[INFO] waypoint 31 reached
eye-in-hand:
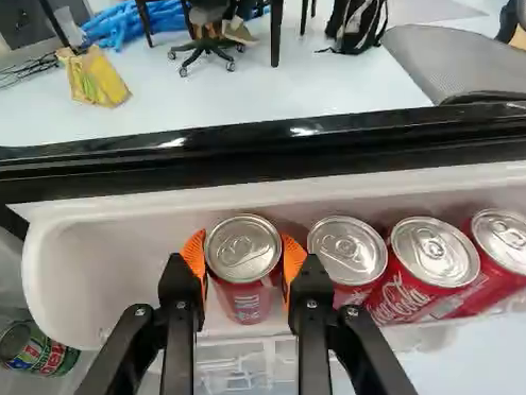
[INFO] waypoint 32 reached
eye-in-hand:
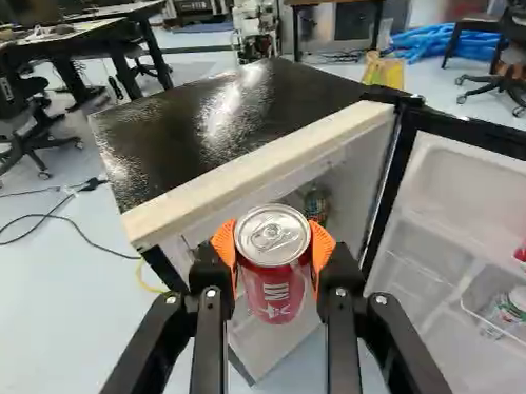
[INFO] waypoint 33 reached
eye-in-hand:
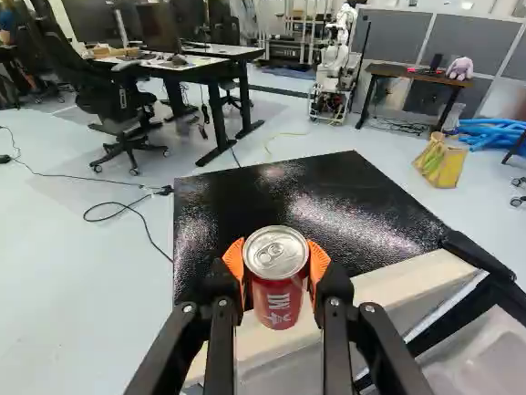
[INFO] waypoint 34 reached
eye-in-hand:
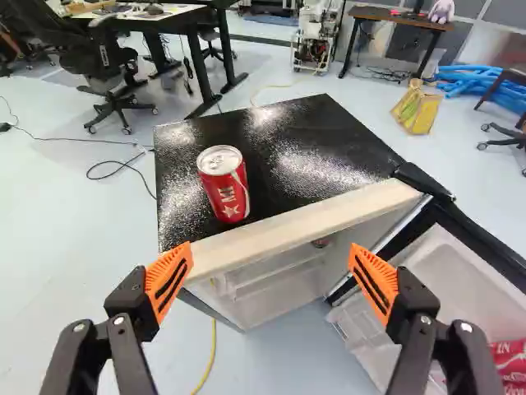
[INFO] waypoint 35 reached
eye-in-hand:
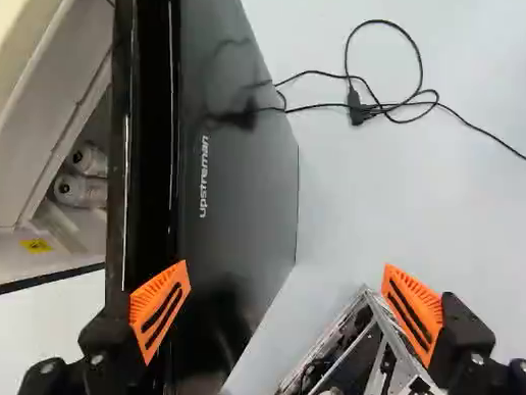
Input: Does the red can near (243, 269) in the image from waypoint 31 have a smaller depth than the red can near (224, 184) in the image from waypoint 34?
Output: yes
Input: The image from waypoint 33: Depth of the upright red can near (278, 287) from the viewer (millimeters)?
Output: 169 millimetres
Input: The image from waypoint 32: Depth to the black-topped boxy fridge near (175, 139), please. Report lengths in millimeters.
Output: 409 millimetres
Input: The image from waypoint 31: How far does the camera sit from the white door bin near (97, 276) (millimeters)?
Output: 186 millimetres
